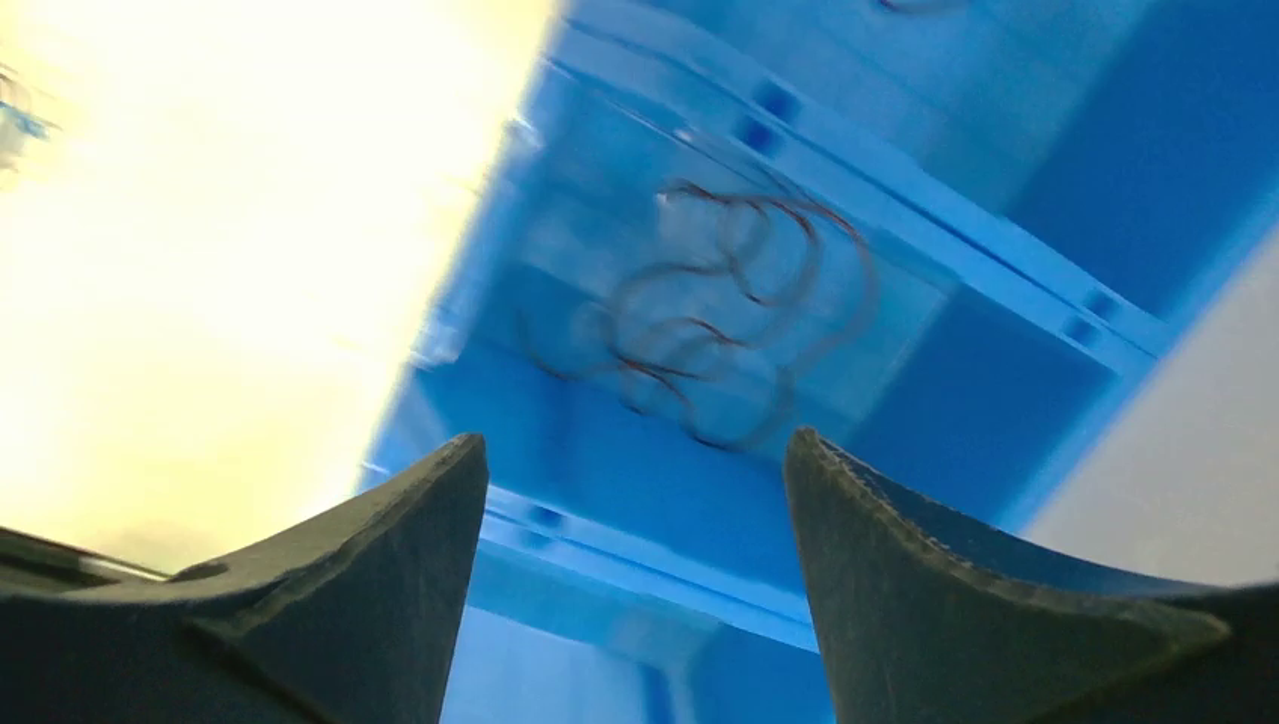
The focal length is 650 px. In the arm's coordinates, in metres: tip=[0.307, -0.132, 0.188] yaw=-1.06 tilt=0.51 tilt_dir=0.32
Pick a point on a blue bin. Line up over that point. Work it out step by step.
Blue bin: at (925, 119)
Spot straight below the gripper: (595, 266)
Error right in the image ≈ 0.156 m
Error up in the image ≈ 0.065 m
Image right, in the arm's axes = (cos(yaw), sin(yaw)) = (cos(-1.06), sin(-1.06)) = (0.489, -0.872)
Image up, in the arm's axes = (-sin(yaw), cos(yaw)) = (0.872, 0.489)
Move = error right · image right + error up · image up = 0.156 · (0.489, -0.872) + 0.065 · (0.872, 0.489) = (0.133, -0.104) m
New position = tip + move = (0.307, -0.132) + (0.133, -0.104) = (0.440, -0.236) m
Length of the move = √(0.133² + (-0.104)²) = 0.169 m
Lined up to begin with (within 0.02 m)? 0.169 ≥ 0.02, so no
